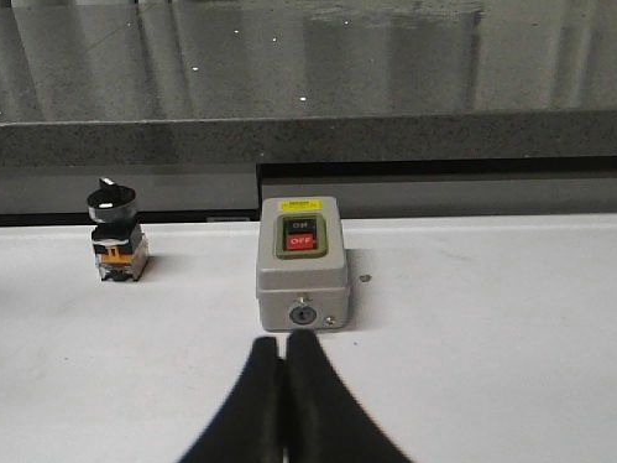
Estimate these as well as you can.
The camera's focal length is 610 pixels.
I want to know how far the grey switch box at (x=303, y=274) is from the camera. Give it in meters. about 0.378 meters
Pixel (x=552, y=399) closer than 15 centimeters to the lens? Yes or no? no
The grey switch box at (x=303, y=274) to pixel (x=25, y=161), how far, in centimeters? about 27.3 centimeters
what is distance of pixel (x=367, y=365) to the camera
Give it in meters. about 0.374 meters
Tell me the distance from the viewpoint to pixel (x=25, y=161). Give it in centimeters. about 49.6 centimeters
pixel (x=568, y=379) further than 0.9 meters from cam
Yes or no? no
